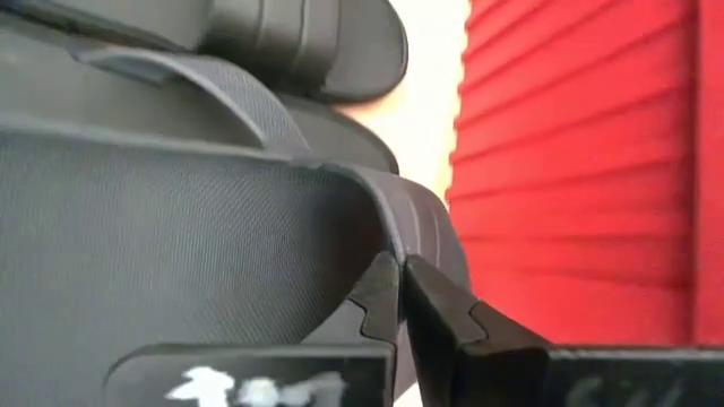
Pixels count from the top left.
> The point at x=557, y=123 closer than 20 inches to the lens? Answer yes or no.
Yes
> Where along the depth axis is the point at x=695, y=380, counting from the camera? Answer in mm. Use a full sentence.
The camera is separated from the point at x=695, y=380 by 35 millimetres.
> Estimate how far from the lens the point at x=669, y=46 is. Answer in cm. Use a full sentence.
Along the camera's viewing axis, the point at x=669, y=46 is 15.0 centimetres out.
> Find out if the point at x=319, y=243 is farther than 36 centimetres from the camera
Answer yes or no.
No
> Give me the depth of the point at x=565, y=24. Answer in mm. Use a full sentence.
In camera coordinates, the point at x=565, y=24 has a depth of 207 millimetres.
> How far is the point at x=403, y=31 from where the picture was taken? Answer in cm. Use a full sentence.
The point at x=403, y=31 lies at roughly 27.3 centimetres from the camera.
